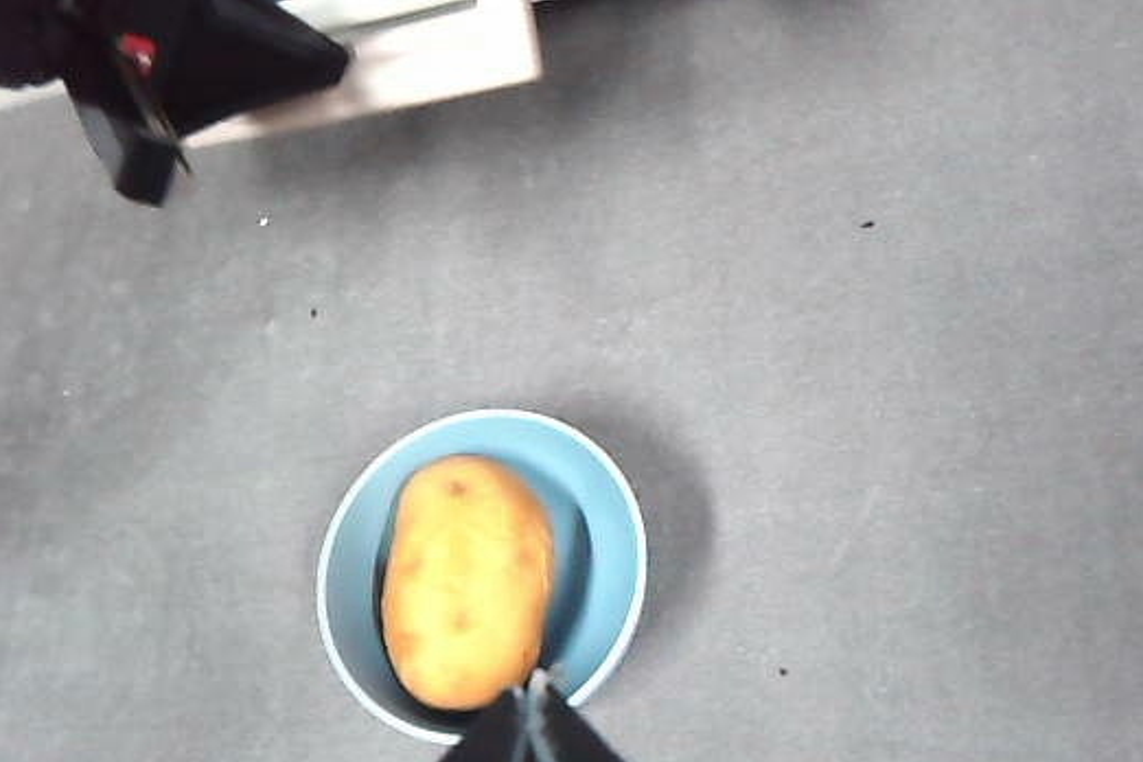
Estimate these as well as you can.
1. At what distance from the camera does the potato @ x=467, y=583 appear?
It's 331 mm away.
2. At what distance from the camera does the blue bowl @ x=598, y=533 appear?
It's 371 mm away.
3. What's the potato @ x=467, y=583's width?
The potato @ x=467, y=583: about 57 mm.
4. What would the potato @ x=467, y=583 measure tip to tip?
around 89 mm
